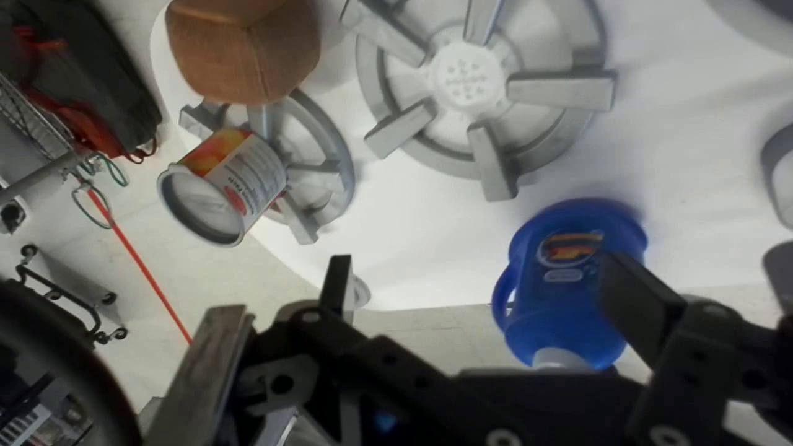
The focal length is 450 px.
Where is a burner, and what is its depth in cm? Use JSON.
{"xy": [468, 75], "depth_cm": 24.2}
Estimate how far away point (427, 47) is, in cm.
23.9
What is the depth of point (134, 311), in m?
2.011
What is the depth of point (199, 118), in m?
0.324
